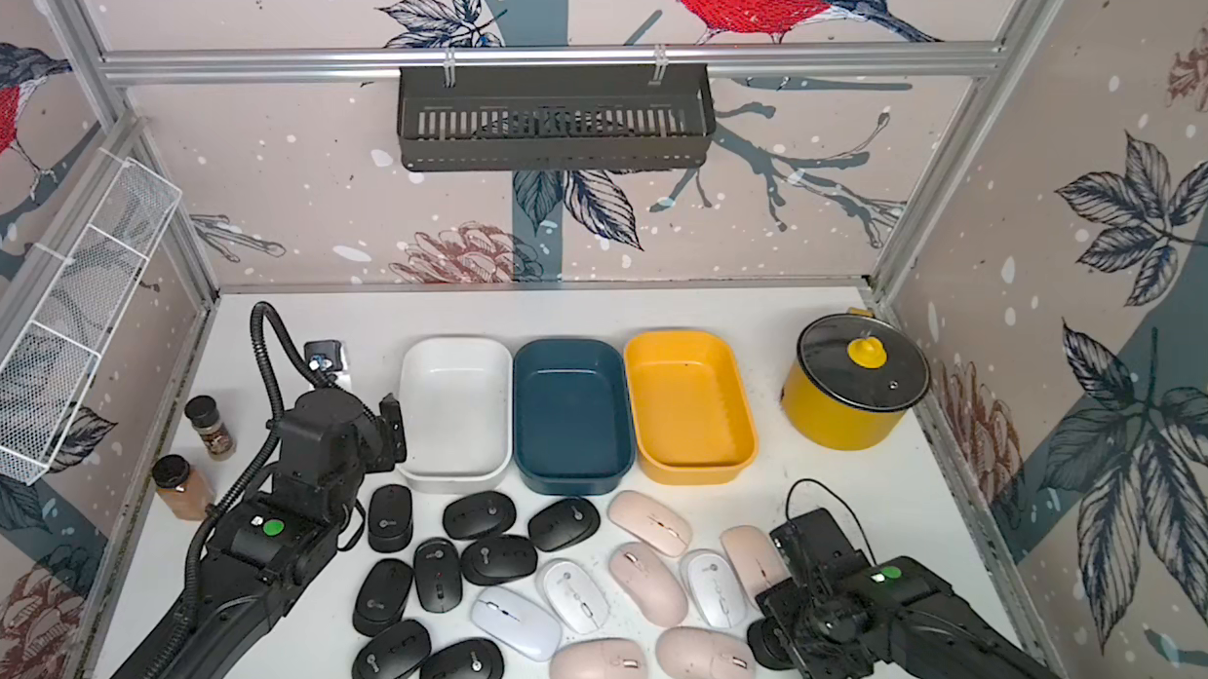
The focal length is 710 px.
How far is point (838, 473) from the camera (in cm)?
99.7
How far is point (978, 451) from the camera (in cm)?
102.3
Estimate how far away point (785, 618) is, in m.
0.766
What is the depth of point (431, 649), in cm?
82.4
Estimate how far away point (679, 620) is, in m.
0.862
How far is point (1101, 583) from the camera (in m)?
0.799
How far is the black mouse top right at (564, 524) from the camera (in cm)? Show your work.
Real span ~ 10.1 cm
Endpoints: (527, 536), (600, 512)
Apparent span = sqrt((600 - 527)**2 + (536 - 512)**2) = 77 px
Distance from the camera = focal length * real span / apparent span = 710 * 10.1 / 77 = 93.1 cm
